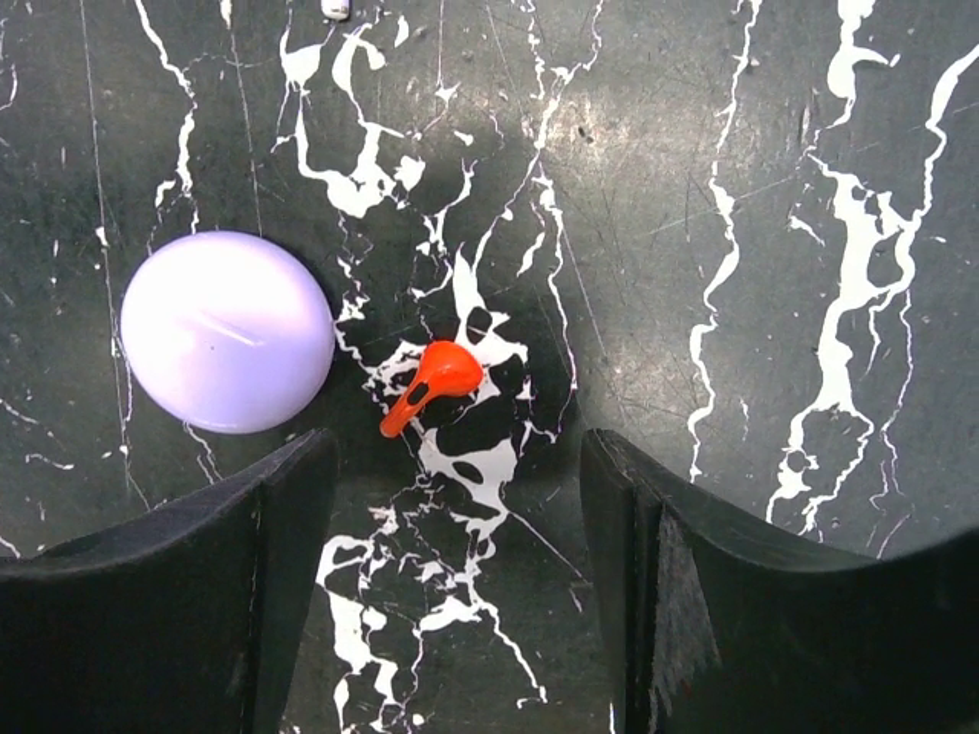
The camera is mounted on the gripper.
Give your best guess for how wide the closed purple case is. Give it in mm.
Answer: 48
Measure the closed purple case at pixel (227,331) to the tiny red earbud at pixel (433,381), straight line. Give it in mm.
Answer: 49
